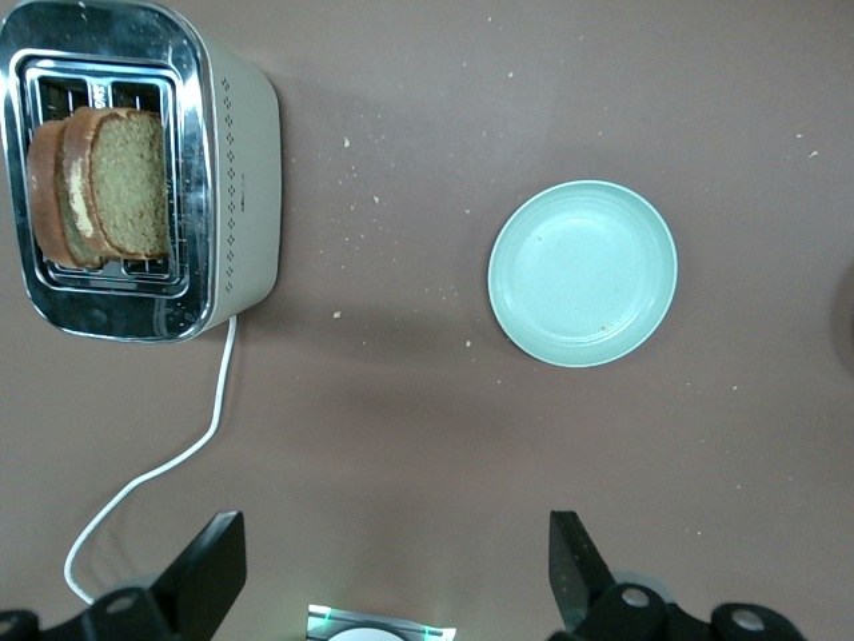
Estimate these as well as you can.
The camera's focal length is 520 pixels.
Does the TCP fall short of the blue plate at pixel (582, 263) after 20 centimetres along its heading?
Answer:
yes
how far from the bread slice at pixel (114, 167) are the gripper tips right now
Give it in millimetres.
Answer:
Approximately 327 millimetres.
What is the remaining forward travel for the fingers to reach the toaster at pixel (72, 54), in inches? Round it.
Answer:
About 8 inches along the axis.
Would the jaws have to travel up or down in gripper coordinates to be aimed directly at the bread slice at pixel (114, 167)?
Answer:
For pointing at the bread slice at pixel (114, 167), the required vertical shift in the gripper's frame is up.
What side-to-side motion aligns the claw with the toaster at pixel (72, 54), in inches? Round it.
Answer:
9 inches left to line up with the toaster at pixel (72, 54).
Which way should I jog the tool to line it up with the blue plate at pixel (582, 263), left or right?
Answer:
Right, that's it.
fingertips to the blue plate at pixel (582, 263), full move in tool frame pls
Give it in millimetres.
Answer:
Measured from the fingertips in the gripper's own frame, the blue plate at pixel (582, 263) lies 172 millimetres right, 95 millimetres up and 402 millimetres forward.
